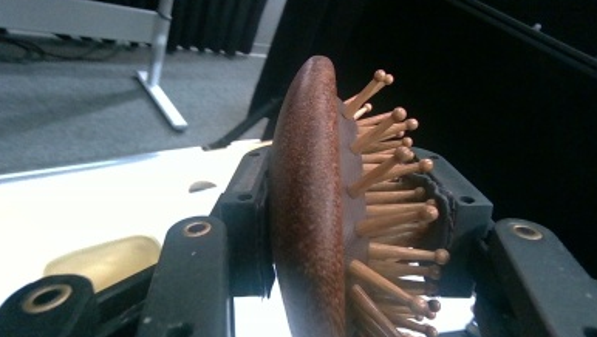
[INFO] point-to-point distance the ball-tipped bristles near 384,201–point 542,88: 1079 mm
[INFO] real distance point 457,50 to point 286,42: 679 mm
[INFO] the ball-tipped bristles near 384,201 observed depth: 94 mm
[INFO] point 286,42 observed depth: 1417 mm
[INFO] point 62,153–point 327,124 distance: 1438 mm
